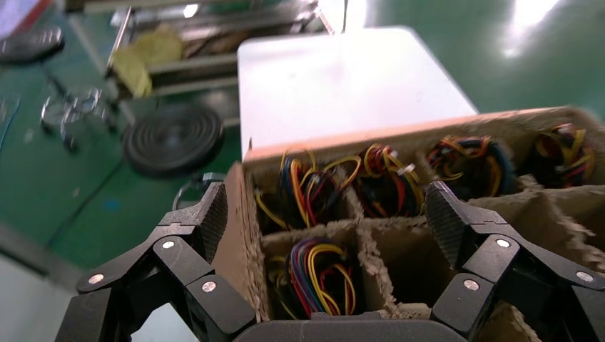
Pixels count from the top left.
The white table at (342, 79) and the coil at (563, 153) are 58.5 cm apart.
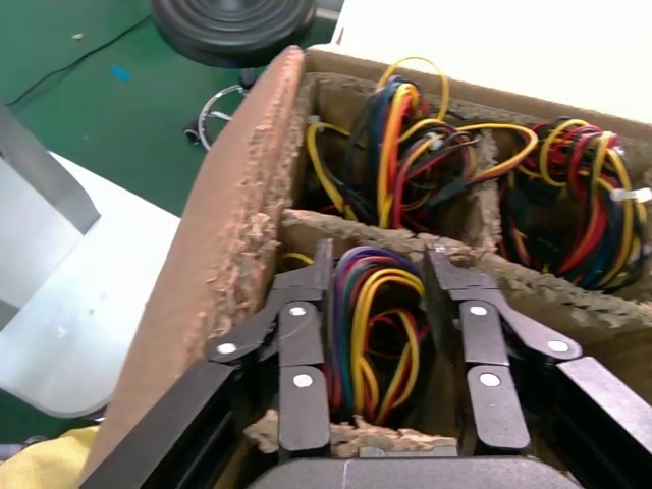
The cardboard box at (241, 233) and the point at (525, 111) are 14.7 cm apart.
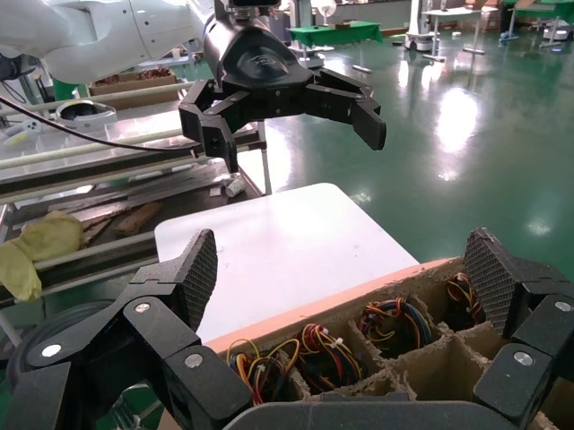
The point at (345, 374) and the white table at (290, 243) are 62.3 cm apart.
